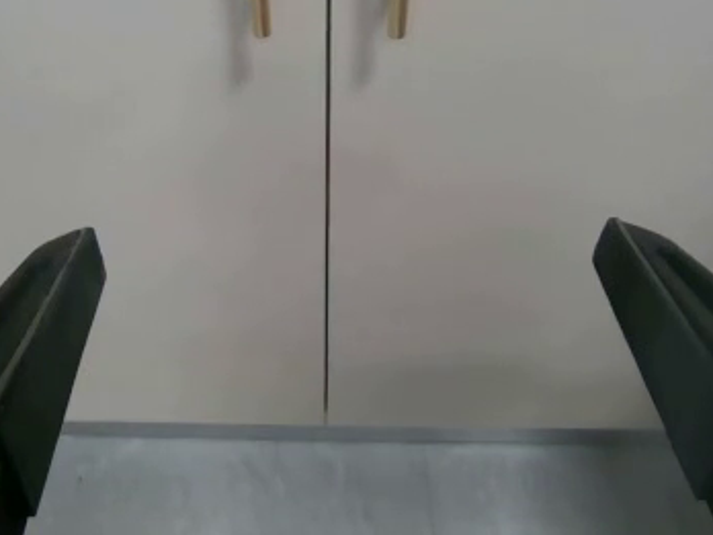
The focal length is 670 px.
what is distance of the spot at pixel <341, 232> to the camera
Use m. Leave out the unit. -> 0.49
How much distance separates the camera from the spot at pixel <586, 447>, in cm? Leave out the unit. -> 79
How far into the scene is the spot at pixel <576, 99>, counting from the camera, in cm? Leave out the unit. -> 43
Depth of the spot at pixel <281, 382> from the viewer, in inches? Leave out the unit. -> 24
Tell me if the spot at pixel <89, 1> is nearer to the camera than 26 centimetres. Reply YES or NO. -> NO.
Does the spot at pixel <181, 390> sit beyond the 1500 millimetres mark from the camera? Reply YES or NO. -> NO.
